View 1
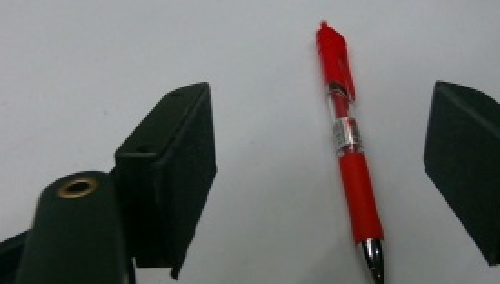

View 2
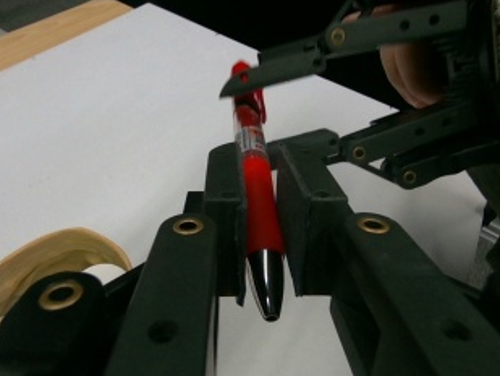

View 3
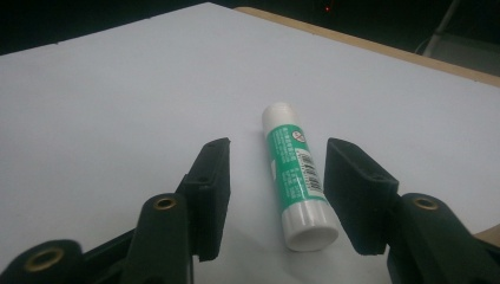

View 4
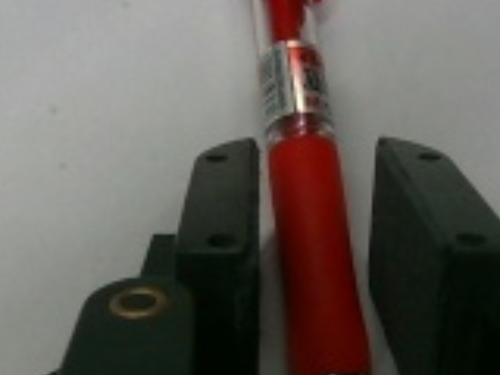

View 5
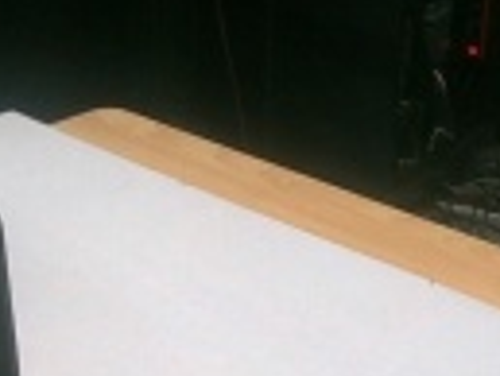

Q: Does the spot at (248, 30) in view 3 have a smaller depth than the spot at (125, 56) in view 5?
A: yep
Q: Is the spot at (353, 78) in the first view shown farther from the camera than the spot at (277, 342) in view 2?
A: nope
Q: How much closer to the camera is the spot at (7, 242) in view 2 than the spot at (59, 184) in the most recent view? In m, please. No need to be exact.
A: 0.34
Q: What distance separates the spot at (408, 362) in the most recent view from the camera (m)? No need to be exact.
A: 0.42
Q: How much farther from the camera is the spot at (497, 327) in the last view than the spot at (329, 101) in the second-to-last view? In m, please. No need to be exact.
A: 0.33
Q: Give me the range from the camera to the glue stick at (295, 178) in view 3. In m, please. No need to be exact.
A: 0.13
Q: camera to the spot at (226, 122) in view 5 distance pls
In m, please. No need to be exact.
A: 1.68
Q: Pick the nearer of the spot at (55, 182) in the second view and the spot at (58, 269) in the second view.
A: spot at (58, 269) in the second view
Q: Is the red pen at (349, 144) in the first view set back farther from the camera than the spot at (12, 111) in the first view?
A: nope
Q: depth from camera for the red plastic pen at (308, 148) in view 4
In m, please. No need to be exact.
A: 0.11
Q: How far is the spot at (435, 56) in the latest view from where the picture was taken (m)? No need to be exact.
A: 1.99
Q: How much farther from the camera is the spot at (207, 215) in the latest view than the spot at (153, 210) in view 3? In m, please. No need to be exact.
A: 0.49
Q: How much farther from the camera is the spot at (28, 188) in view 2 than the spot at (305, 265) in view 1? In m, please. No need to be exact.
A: 0.14
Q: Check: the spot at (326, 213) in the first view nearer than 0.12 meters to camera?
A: nope
